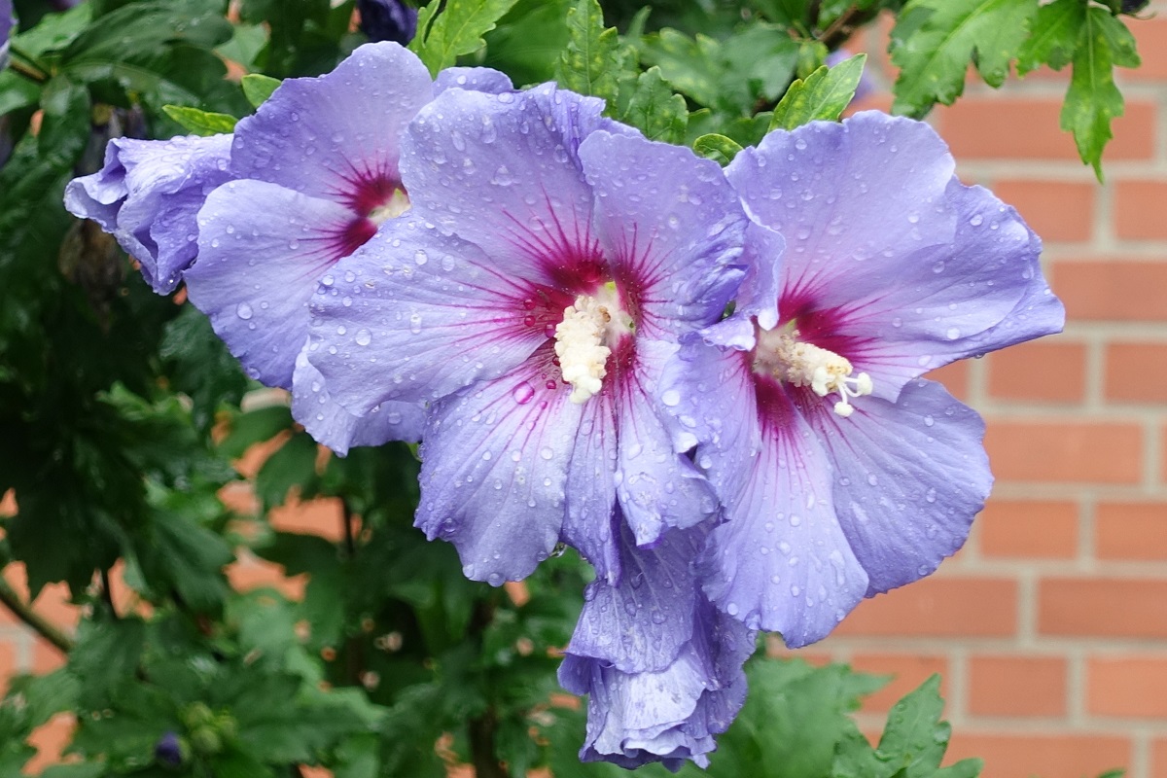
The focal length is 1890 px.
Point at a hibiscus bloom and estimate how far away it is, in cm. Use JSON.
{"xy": [848, 370], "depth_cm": 32.7}
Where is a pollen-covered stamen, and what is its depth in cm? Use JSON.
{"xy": [810, 368], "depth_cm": 33.1}
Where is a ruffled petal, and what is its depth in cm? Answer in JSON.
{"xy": [784, 537], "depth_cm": 32.1}
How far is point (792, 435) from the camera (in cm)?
33.4
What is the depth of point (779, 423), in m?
0.335
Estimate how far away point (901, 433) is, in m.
0.331
